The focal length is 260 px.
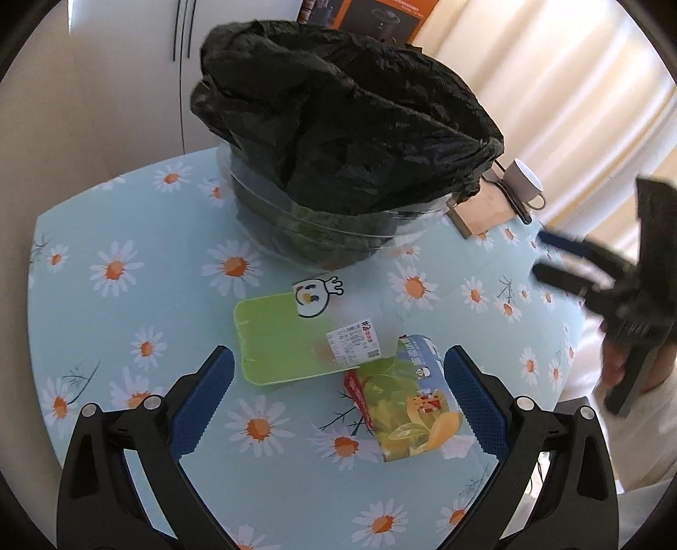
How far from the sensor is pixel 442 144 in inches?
4.25

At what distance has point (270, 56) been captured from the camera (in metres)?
0.079

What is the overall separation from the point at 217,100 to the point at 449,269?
0.321 metres

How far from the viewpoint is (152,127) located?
2.752 feet

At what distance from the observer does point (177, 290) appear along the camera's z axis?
0.679 feet

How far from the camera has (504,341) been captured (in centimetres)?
30.4

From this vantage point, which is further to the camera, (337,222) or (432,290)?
(432,290)

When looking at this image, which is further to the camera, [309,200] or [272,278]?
[272,278]

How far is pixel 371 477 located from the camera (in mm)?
182

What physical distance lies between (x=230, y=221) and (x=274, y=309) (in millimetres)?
124

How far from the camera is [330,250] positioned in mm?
201

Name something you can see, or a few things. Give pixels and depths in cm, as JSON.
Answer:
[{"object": "bin", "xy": [339, 236], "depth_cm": 18.1}, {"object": "yellow-green chip bag", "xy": [407, 410], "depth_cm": 16.3}, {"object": "green plastic tray", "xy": [279, 339], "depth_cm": 18.4}, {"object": "wooden cutting board", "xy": [486, 206], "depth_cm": 41.8}, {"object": "daisy-print tablecloth", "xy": [127, 304], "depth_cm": 18.3}, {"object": "black trash bag", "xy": [347, 127], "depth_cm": 10.4}]

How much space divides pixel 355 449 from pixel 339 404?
0.150 ft

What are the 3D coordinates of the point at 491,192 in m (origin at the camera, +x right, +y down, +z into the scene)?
(0.319, -0.173, 0.456)

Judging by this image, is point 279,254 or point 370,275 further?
point 370,275

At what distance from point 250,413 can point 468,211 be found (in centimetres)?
41.2

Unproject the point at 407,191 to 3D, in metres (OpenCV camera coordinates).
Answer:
(0.038, -0.045, 0.132)

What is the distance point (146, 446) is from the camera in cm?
4.3
